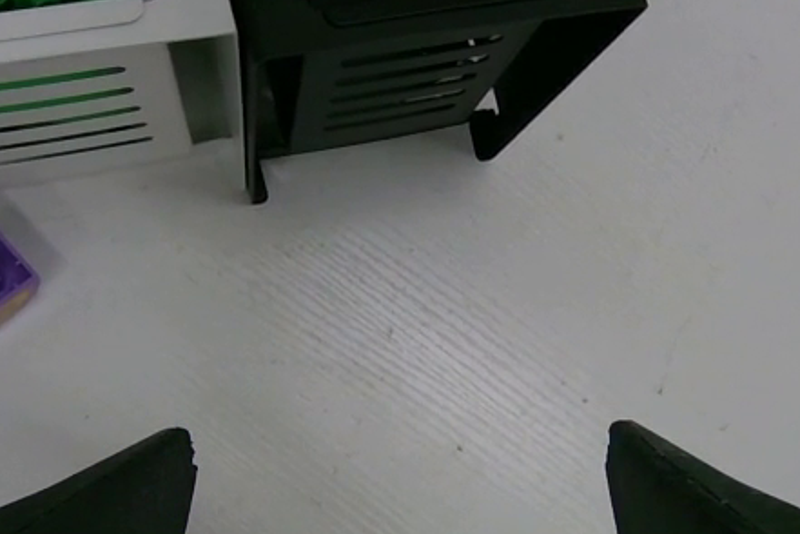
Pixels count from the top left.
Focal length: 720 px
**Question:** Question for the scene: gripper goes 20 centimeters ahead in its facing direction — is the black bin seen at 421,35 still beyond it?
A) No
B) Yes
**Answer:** A

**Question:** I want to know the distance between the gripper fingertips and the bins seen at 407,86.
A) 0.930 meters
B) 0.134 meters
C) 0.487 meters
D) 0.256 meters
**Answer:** B

